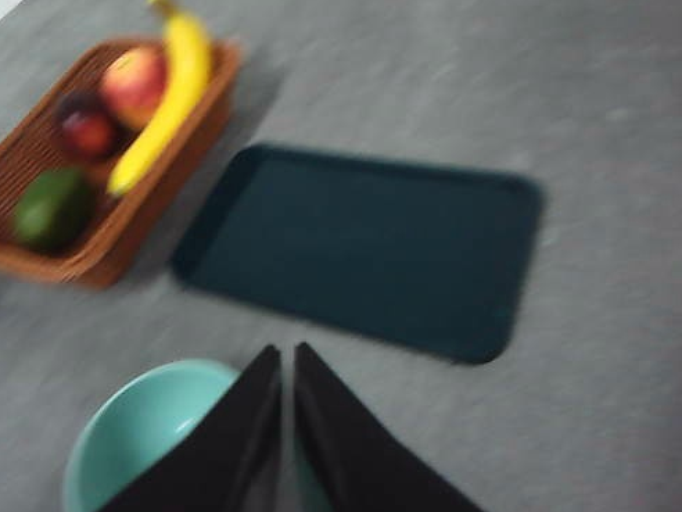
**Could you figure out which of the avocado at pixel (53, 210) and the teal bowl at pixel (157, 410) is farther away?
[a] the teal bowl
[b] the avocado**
b

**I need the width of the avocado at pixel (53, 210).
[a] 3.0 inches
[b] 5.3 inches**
a

